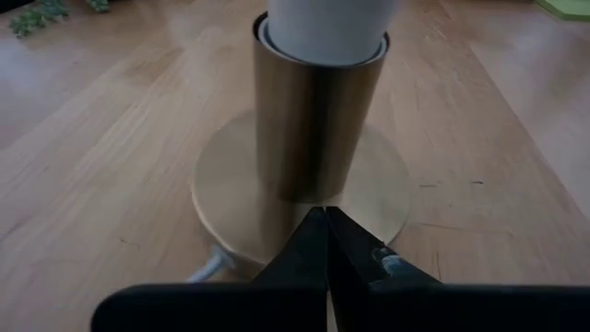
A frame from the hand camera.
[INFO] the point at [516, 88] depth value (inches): 9
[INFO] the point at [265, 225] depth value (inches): 5
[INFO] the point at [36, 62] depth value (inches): 9
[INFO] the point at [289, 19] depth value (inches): 3
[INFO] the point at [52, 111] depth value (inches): 7
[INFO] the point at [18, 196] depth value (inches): 5
